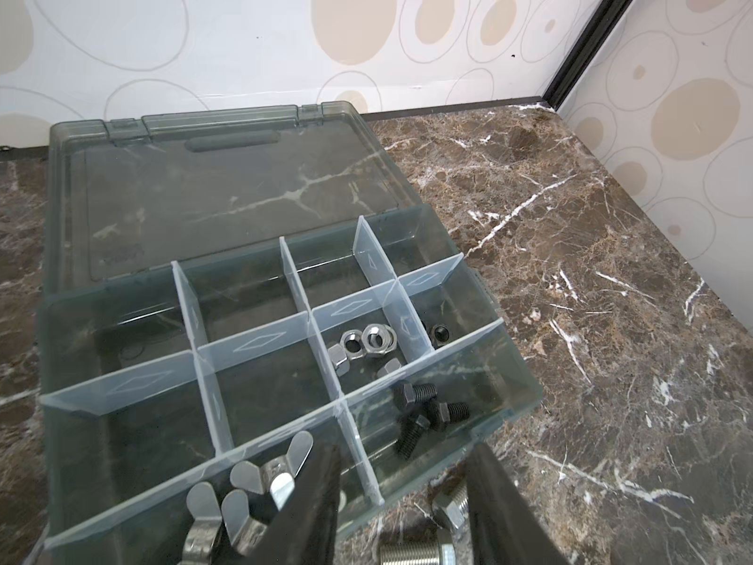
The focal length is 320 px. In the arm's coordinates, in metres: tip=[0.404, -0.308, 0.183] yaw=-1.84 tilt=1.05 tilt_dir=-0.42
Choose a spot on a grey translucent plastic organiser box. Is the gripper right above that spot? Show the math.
Grey translucent plastic organiser box: pixel (170, 361)
Where the gripper would land: (346, 481)
Error right in the picture ≈ -0.118 m
Error up in the picture ≈ 0.057 m
Picture right, in the arm's axes = (cos(yaw), sin(yaw)) = (cos(-1.84), sin(-1.84)) = (-0.266, -0.964)
Picture up, in the arm's axes = (-sin(yaw), cos(yaw)) = (0.964, -0.266)
Move = error right × picture right + error up × picture up = -0.118 × (-0.266, -0.964) + 0.057 × (0.964, -0.266) = (0.086, 0.099) m
New position = tip + move = (0.404, -0.308) + (0.086, 0.099) = (0.490, -0.209) m
Distance to move = √(0.086² + 0.099²) = 0.131 m
Lined up (within 0.02 m)? 0.131 ≥ 0.02, so no
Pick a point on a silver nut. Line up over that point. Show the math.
Silver nut: pixel (339, 350)
Where the gripper would land: (346, 481)
Error right in the picture ≈ -0.016 m
Error up in the picture ≈ 0.083 m
Picture right, in the arm's axes = (cos(yaw), sin(yaw)) = (cos(-1.84), sin(-1.84)) = (-0.266, -0.964)
Picture up, in the arm's axes = (-sin(yaw), cos(yaw)) = (0.964, -0.266)
Move = error right × picture right + error up × picture up = -0.016 × (-0.266, -0.964) + 0.083 × (0.964, -0.266) = (0.084, -0.007) m
New position = tip + move = (0.404, -0.308) + (0.084, -0.007) = (0.488, -0.315) m
Distance to move = √(0.084² + (-0.007)²) = 0.084 m
Already lined up (within 0.02 m)? 0.084 ≥ 0.02, so no
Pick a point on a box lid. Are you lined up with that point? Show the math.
Box lid: pixel (170, 187)
Where the gripper would land: (346, 481)
Error right in the picture ≈ -0.192 m
Error up in the picture ≈ 0.230 m
Picture right, in the arm's axes = (cos(yaw), sin(yaw)) = (cos(-1.84), sin(-1.84)) = (-0.266, -0.964)
Picture up, in the arm's axes = (-sin(yaw), cos(yaw)) = (0.964, -0.266)
Move = error right × picture right + error up × picture up = -0.192 × (-0.266, -0.964) + 0.230 × (0.964, -0.266) = (0.273, 0.124) m
New position = tip + move = (0.404, -0.308) + (0.273, 0.124) = (0.677, -0.184) m
Distance to move = √(0.273² + 0.124²) = 0.300 m
Lined up (within 0.02 m)? 0.300 ≥ 0.02, so no
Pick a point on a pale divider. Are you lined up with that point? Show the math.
Pale divider: pixel (214, 407)
Where the gripper would land: (346, 481)
Error right in the picture ≈ -0.090 m
Error up in the picture ≈ 0.035 m
Picture right, in the arm's axes = (cos(yaw), sin(yaw)) = (cos(-1.84), sin(-1.84)) = (-0.266, -0.964)
Picture up, in the arm's axes = (-sin(yaw), cos(yaw)) = (0.964, -0.266)
Move = error right × picture right + error up × picture up = -0.090 × (-0.266, -0.964) + 0.035 × (0.964, -0.266) = (0.058, 0.077) m
New position = tip + move = (0.404, -0.308) + (0.058, 0.077) = (0.462, -0.231) m
Distance to move = √(0.058² + 0.077²) = 0.096 m
Lined up (within 0.02 m)? 0.096 ≥ 0.02, so no
